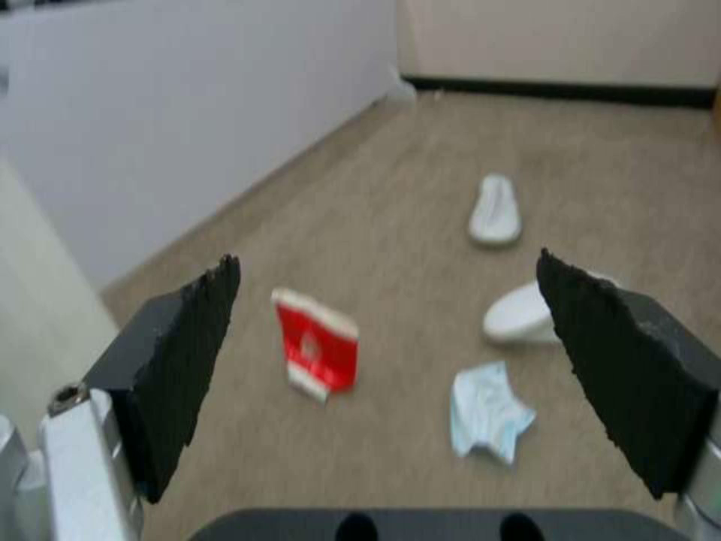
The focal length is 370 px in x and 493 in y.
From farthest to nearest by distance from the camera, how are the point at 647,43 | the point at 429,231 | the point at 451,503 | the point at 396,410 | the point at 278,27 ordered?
the point at 647,43
the point at 278,27
the point at 429,231
the point at 396,410
the point at 451,503

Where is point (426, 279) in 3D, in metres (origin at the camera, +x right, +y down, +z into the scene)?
(0.129, 0.014, 0.733)

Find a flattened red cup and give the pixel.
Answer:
(316, 352)

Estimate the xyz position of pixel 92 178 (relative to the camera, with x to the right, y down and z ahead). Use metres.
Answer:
(-0.548, -0.140, 0.739)

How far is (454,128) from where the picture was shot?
1300mm

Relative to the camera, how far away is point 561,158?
105.1 centimetres

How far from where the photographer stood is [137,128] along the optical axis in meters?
0.796

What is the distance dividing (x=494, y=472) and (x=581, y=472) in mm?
103

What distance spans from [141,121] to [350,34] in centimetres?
81.9

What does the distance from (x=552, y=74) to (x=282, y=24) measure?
3.277ft

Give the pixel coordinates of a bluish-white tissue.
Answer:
[489,409]

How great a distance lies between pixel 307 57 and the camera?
119.2 centimetres

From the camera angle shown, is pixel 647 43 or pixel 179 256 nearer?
pixel 179 256

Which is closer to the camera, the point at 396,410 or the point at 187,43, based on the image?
the point at 396,410

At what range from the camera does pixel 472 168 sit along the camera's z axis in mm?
1066

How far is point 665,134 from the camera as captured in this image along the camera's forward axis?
1086 millimetres

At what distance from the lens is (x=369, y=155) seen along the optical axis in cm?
120.8

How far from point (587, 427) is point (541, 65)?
4.023 ft

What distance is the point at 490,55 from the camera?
1.469m
